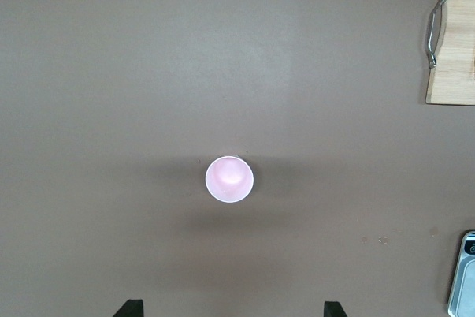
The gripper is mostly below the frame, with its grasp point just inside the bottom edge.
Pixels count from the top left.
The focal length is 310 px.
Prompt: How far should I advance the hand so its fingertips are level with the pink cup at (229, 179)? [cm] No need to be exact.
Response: The gripper's remaining advance to be level with the pink cup at (229, 179) is 41 cm.

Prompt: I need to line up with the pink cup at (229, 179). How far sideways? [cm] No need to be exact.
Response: The horizontal offset in the image from the tool tip to the pink cup at (229, 179) is 4 cm left.

